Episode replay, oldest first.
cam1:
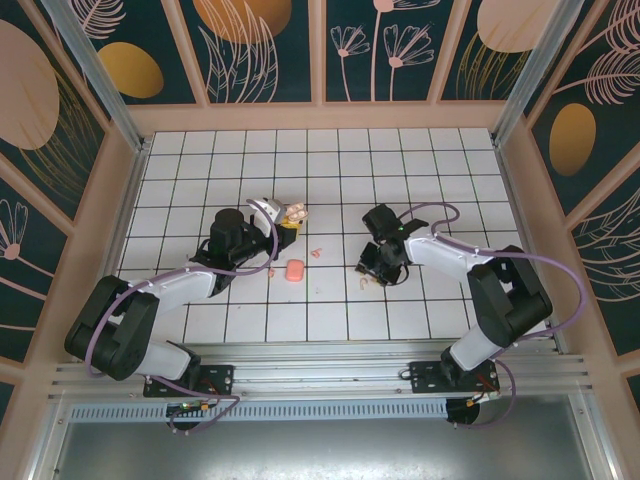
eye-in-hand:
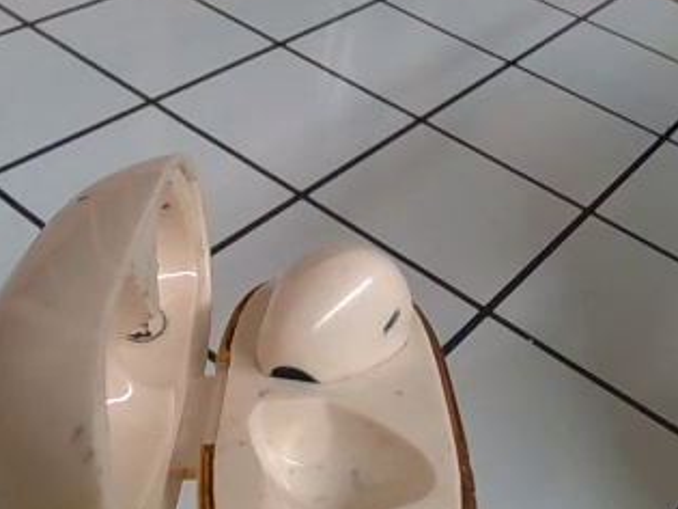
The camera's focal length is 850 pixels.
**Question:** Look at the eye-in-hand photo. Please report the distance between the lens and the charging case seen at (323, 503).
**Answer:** Approx. 2.9 inches

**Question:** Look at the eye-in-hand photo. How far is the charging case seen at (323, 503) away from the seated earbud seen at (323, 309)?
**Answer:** Approx. 0.7 inches

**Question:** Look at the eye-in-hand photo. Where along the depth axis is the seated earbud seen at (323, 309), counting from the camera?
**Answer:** Approx. 3.2 inches

